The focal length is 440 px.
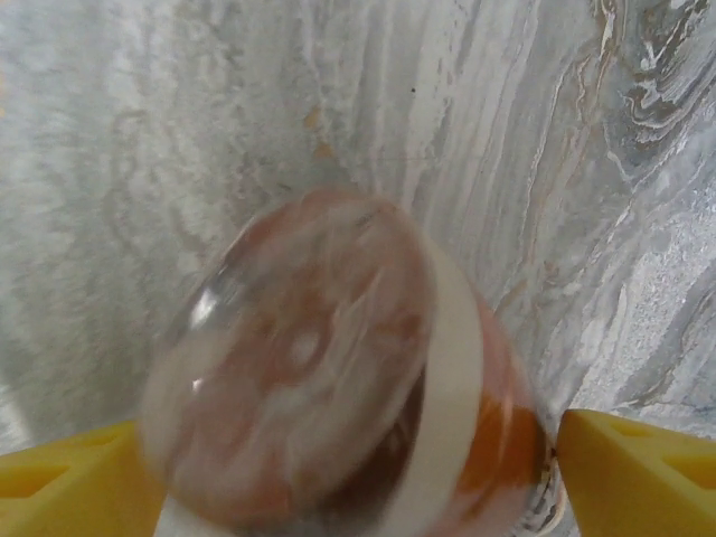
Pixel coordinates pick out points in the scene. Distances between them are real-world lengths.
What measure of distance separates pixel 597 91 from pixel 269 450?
0.133m

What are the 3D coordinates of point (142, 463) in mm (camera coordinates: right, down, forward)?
(-41, 37, 82)

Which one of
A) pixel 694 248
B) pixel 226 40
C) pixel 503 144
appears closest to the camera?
pixel 226 40

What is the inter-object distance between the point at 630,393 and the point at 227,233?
0.728 ft

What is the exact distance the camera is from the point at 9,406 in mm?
89

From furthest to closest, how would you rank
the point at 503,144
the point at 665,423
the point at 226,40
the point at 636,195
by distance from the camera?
the point at 665,423 → the point at 636,195 → the point at 503,144 → the point at 226,40

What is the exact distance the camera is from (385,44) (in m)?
0.095

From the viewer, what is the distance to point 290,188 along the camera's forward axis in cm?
9.8

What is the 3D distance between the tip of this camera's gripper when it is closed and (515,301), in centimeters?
8.1

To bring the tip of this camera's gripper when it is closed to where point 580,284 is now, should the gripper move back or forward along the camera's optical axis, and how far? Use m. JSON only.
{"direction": "forward", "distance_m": 0.070}

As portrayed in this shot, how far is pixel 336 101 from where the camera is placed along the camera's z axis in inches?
3.73

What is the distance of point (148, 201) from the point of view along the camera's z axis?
85 mm

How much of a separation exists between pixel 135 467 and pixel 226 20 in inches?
3.30

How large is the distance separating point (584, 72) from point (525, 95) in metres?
0.022

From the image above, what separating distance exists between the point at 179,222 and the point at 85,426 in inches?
2.07

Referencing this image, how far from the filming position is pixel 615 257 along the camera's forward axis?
167 millimetres

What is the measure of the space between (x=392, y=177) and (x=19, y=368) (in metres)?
0.090

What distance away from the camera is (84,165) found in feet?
0.257

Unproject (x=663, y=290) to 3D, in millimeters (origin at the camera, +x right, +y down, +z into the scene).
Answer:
(137, 10, 195)

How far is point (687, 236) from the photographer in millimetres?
186

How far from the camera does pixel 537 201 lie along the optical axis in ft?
0.445

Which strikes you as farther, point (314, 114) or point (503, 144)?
point (503, 144)

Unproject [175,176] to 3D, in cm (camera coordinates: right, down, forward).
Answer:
(-3.6, -1.8, 8.6)

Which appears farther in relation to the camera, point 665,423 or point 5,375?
point 665,423

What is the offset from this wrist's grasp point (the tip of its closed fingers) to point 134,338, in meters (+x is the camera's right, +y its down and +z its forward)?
(-0.050, -0.020, 0.001)

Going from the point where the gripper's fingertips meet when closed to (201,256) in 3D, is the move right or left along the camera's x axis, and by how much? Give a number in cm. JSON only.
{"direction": "left", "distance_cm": 3.5}
